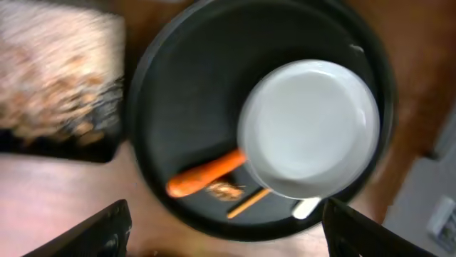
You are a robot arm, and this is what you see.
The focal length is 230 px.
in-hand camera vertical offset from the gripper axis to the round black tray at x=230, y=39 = up 45 mm
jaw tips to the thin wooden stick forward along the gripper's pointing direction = 205 mm
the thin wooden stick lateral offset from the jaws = right 51 mm
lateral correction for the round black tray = right 3 mm
